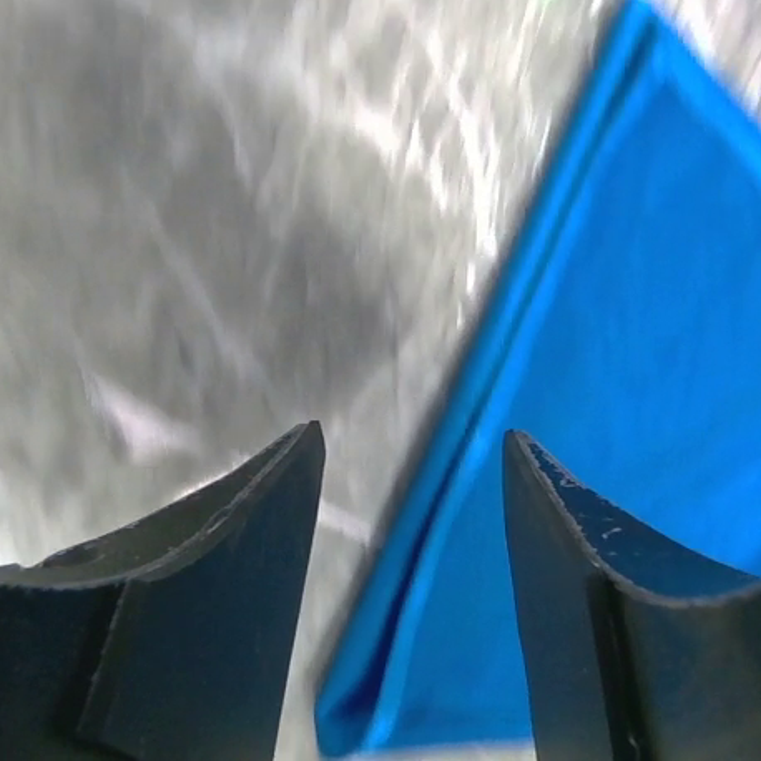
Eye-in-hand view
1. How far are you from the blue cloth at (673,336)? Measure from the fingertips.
roughly 12.9 centimetres
